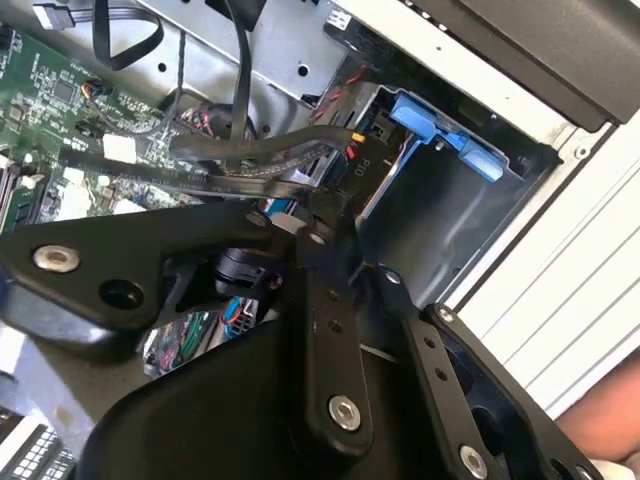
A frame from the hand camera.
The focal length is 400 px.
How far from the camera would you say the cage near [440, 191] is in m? approx. 0.221 m
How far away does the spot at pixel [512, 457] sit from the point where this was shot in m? approx. 0.083 m
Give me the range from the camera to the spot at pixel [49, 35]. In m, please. approx. 0.260 m
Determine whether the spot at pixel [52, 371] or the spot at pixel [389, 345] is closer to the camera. the spot at pixel [52, 371]
